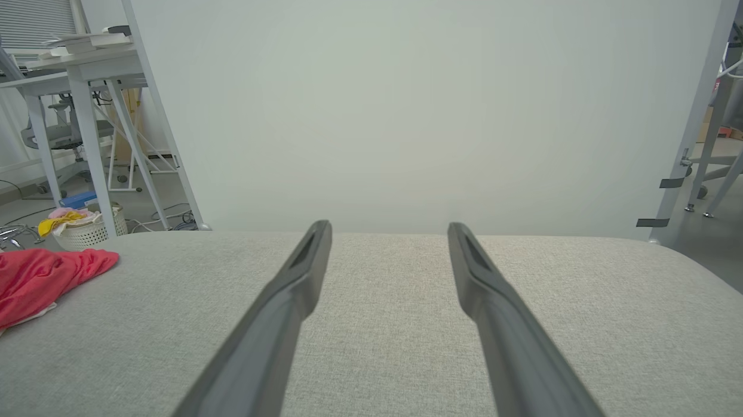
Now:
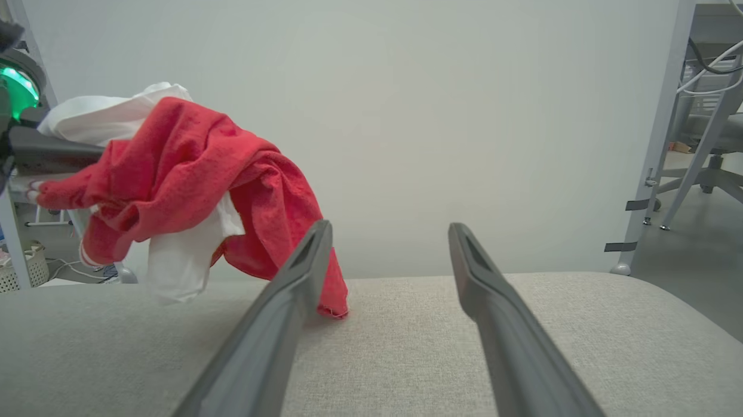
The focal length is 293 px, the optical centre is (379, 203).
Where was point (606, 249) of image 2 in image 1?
[638, 224]
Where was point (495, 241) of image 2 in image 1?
[530, 212]
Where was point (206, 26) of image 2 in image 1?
[284, 15]
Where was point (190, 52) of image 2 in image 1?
[270, 38]
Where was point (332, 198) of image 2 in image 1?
[385, 168]
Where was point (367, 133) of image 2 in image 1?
[419, 111]
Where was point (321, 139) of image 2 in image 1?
[378, 116]
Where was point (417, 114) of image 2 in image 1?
[466, 94]
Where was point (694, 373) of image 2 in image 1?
[692, 309]
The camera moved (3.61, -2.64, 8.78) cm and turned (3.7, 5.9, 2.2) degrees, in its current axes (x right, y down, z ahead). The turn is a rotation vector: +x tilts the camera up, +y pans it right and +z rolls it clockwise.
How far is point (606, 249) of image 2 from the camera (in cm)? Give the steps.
Same point in image 1: (638, 224)
Lens distortion: too large to triangulate
Depth by eye ≈ 59.6 cm
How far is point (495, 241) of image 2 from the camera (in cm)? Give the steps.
Same point in image 1: (530, 212)
Lens distortion: small
Corrected for the turn = (530, 212) rotated by (-3.7, -5.9, -2.2) degrees = (495, 225)
Parallax in y = 225 − 241 = -16 px
Pixels from centre = 225 − 203 = 22 px
Depth = (focal length × move down − pixels from centre × move ahead) / parallax = (293 × (-2.64) − 22 × 8.78) / (-16) = (-773.52 − 193.16) / (-16) = -966.68 / (-16) = 60.4 cm
